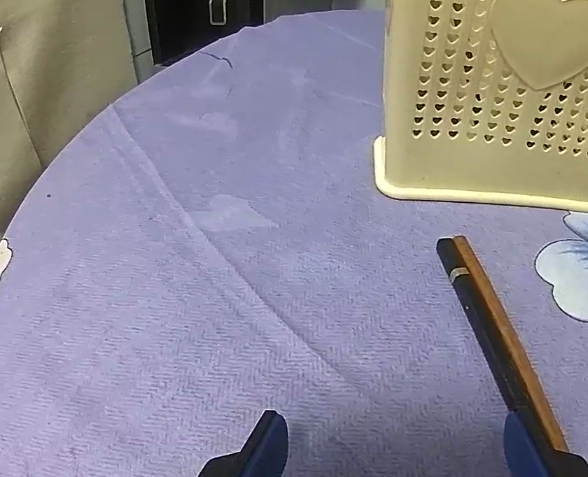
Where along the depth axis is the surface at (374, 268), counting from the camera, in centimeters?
I'd estimate 18 centimeters.

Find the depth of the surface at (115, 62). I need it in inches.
It's about 34 inches away.

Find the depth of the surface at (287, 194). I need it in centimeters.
Its depth is about 22 centimeters.

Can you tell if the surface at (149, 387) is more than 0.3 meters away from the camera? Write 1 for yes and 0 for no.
0

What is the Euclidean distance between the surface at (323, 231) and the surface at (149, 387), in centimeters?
approx 10 centimeters

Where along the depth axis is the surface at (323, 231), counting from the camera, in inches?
The depth is 8 inches.

